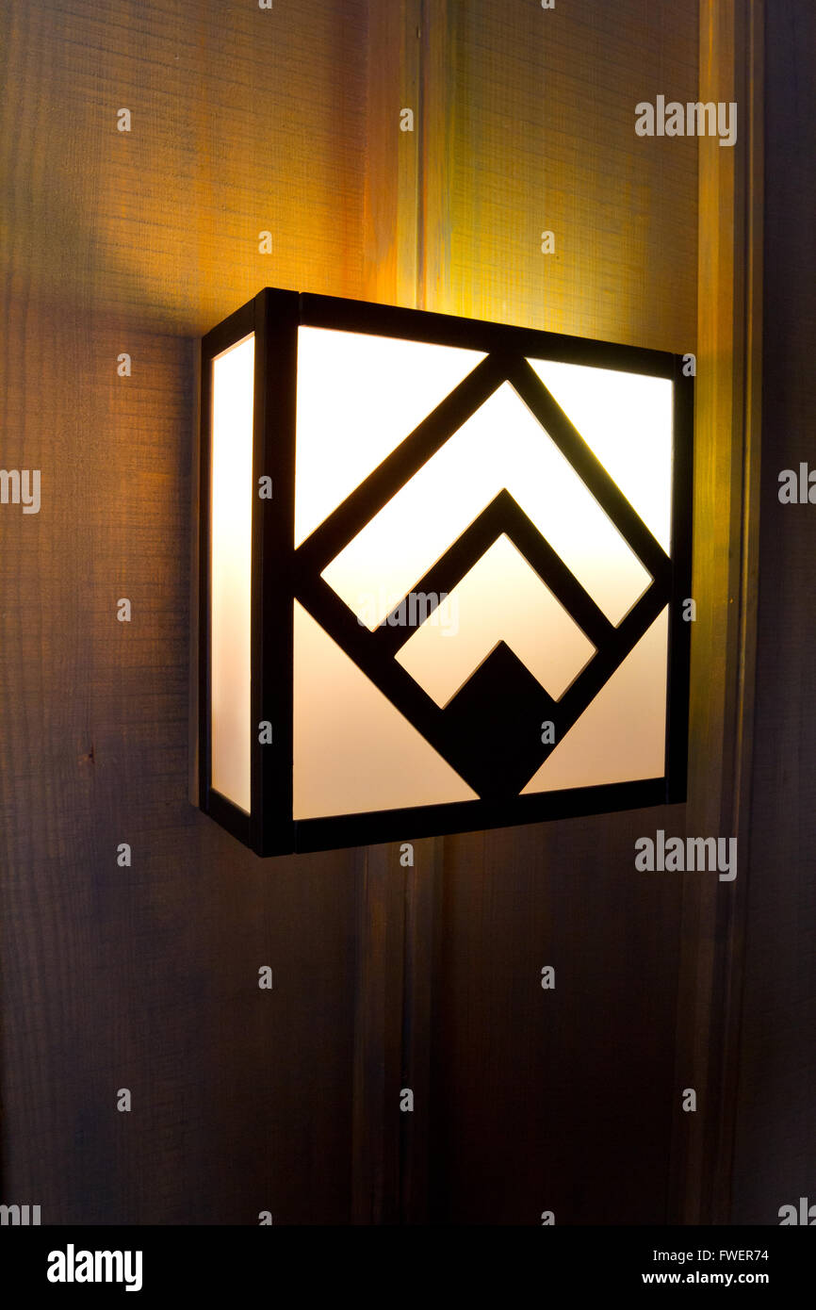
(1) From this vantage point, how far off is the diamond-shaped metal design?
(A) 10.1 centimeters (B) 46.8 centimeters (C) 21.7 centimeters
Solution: B
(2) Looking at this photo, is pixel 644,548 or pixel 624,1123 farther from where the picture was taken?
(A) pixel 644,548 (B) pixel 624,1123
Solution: B
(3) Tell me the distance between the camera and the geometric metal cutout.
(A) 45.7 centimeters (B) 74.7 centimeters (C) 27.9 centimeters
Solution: A
